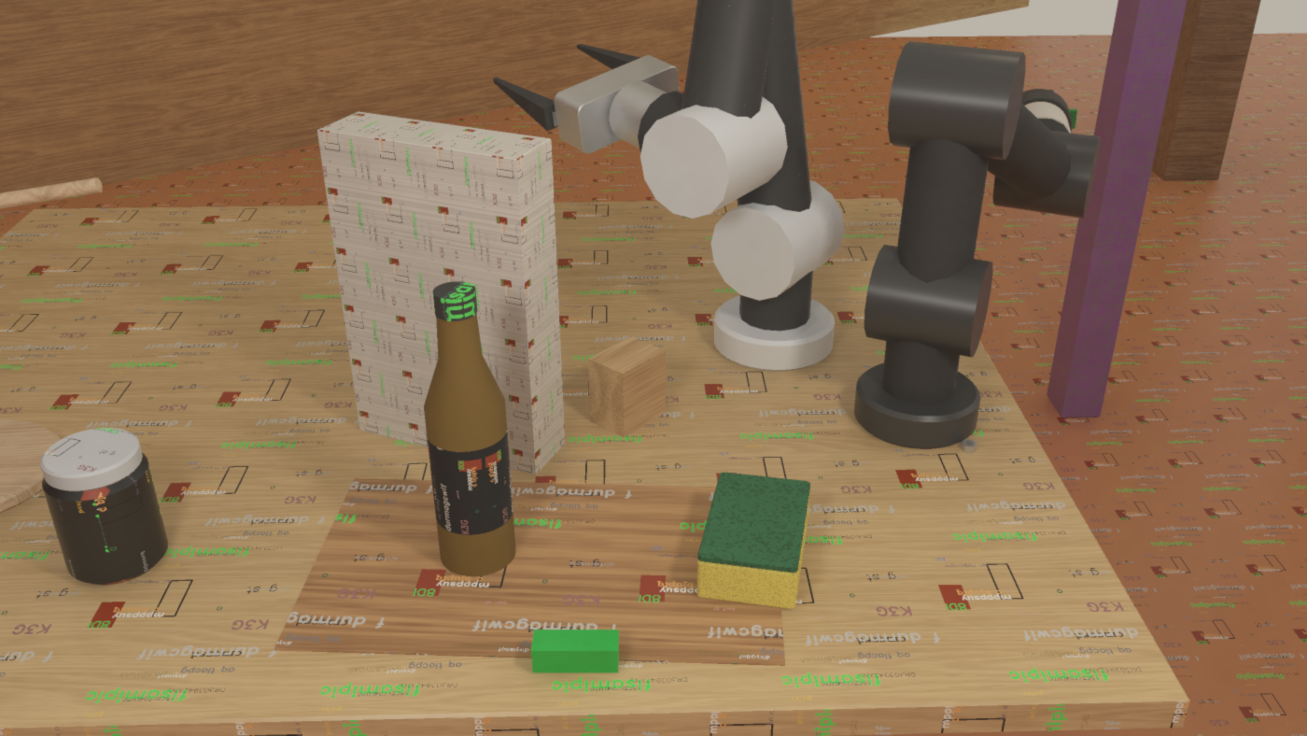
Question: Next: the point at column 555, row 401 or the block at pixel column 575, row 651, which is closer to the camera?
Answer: I'd say the block at pixel column 575, row 651.

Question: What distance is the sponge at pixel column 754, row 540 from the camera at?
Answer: 89.5 centimeters or so.

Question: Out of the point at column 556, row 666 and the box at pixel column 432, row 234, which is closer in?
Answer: The point at column 556, row 666 is in front.

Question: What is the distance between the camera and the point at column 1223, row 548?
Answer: It's about 203.7 centimeters away.

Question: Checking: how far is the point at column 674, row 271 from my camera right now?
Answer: 143.1 centimeters, roughly.

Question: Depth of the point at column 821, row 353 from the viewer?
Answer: The point at column 821, row 353 sits about 121.9 centimeters away.

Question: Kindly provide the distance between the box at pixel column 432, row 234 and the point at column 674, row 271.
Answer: I get 50.2 centimeters.

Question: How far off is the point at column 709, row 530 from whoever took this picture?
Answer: Around 90.7 centimeters.

